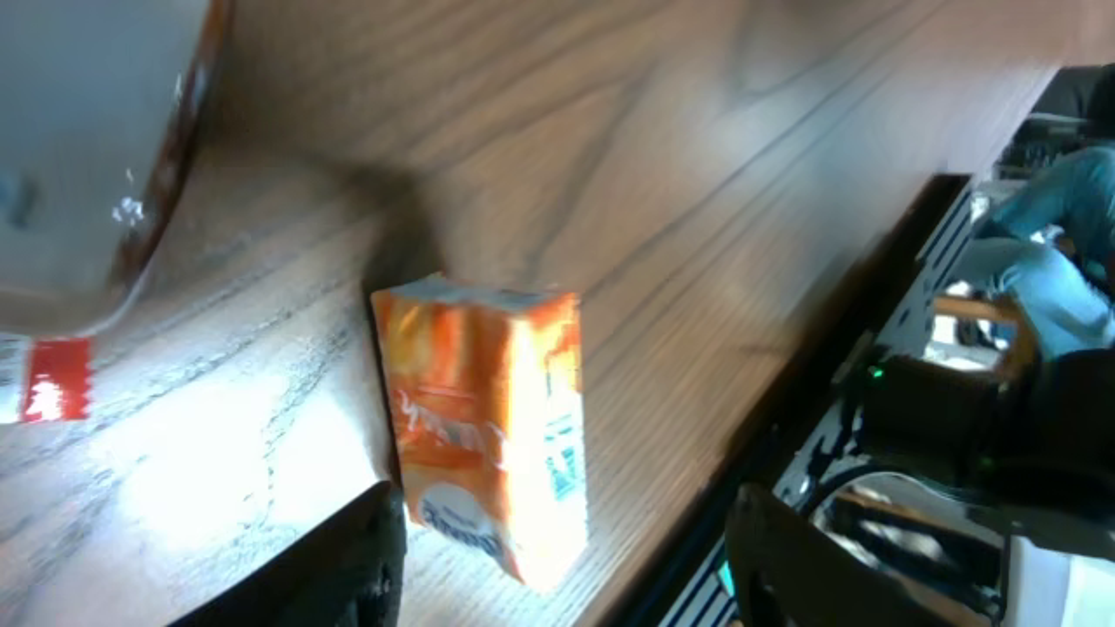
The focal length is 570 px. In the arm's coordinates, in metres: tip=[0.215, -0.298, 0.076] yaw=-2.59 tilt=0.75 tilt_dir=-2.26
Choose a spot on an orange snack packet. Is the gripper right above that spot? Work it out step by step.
Orange snack packet: at (478, 345)
Spot straight below the gripper: (357, 380)
Error right in the image ≈ 0.011 m
Error up in the image ≈ 0.019 m
Image right, in the arm's axes = (cos(yaw), sin(yaw)) = (cos(-2.59), sin(-2.59)) = (-0.852, -0.524)
Image up, in the arm's axes = (-sin(yaw), cos(yaw)) = (0.524, -0.852)
Move = error right · image right + error up · image up = 0.011 · (-0.852, -0.524) + 0.019 · (0.524, -0.852) = (0.001, -0.022) m
Goal = tip + move = (0.215, -0.298) + (0.001, -0.022) = (0.216, -0.320) m
Length of the move = √(0.001² + (-0.022)²) = 0.022 m
Lined up (within 0.02 m)? 0.022 ≥ 0.02, so no
